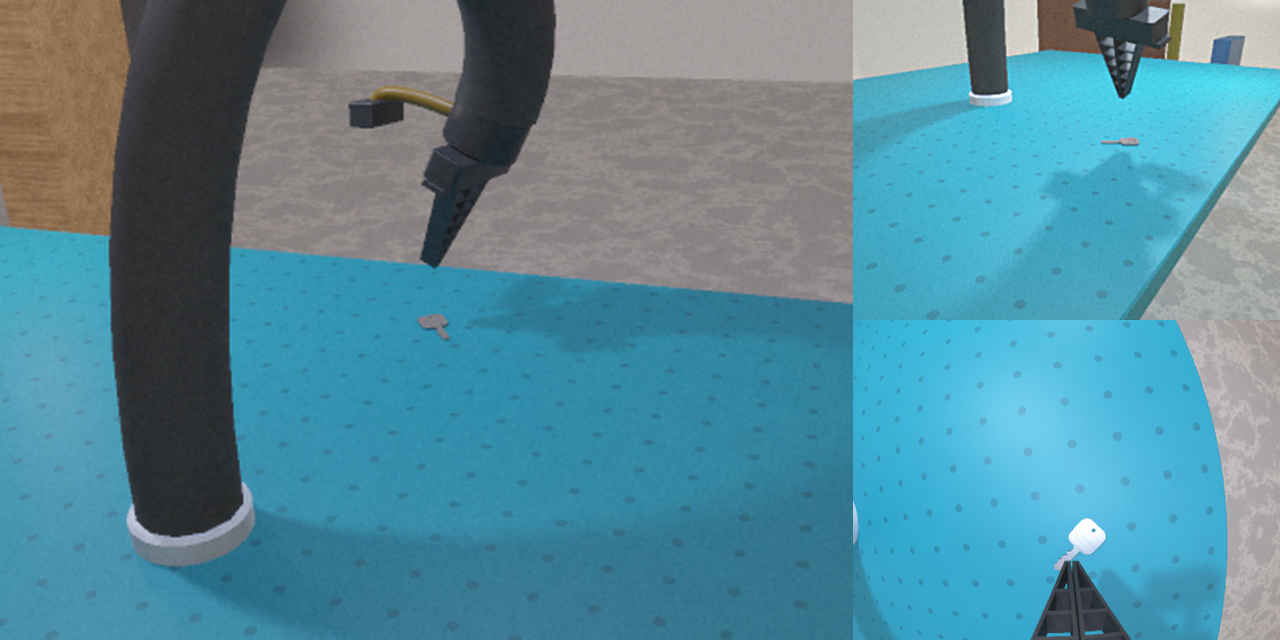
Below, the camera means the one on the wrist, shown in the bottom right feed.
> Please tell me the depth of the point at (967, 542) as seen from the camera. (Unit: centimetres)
The depth is 20.8cm.
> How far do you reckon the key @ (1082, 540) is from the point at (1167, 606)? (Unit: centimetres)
approx 11.6cm
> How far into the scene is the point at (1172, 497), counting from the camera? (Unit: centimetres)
It's 19.2cm away.
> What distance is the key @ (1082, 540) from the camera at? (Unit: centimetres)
Its depth is about 19.5cm.
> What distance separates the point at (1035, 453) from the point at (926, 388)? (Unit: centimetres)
Roughly 16.1cm in a straight line.
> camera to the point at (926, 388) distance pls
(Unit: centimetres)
The point at (926, 388) sits about 21.6cm away.
